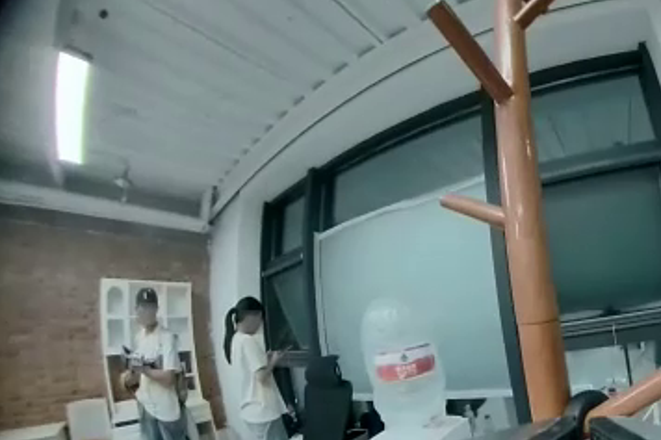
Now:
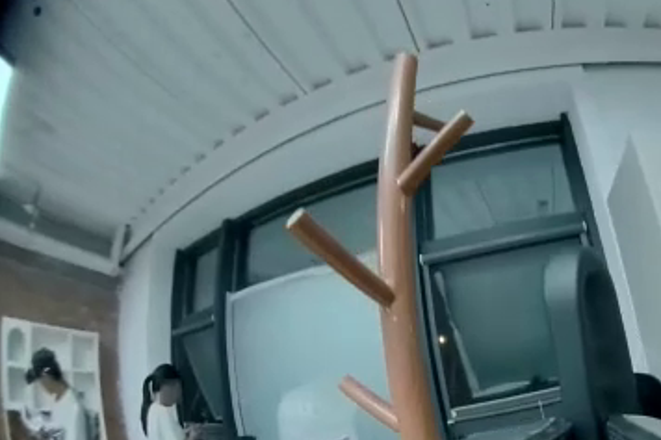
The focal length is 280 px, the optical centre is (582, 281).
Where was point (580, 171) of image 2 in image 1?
[660, 98]
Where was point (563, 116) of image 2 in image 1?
[641, 45]
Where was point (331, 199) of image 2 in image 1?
[416, 140]
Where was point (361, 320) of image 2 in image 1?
[444, 248]
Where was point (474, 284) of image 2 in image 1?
[548, 211]
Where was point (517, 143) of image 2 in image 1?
[594, 76]
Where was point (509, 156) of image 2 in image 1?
[587, 89]
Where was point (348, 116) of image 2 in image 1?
[425, 57]
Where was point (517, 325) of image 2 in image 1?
[594, 253]
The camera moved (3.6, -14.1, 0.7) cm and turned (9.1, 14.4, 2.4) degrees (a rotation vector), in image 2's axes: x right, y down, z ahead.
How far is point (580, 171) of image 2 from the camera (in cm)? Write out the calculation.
Same point in image 1: (660, 98)
Lens distortion: too large to triangulate
Depth ≈ 151.8 cm
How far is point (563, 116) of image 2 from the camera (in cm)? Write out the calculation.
Same point in image 1: (641, 45)
Lens distortion: too large to triangulate
Depth ≈ 157.5 cm
